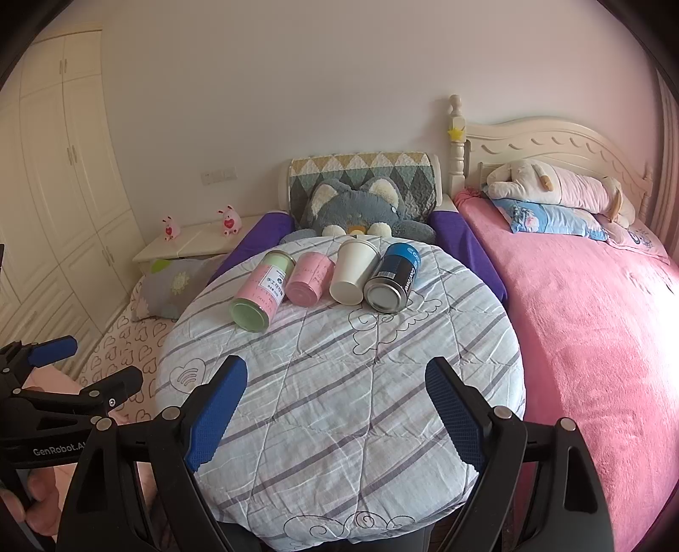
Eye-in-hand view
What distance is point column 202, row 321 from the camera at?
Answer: I'd say 40.7 centimetres.
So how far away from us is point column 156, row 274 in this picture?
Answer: 115.0 centimetres or so.
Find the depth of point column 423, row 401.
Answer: Estimated at 25.7 centimetres.
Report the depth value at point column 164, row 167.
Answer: Somewhere near 131.7 centimetres.
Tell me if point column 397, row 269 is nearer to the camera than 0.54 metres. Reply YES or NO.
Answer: YES
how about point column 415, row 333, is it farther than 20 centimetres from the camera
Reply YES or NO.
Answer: YES
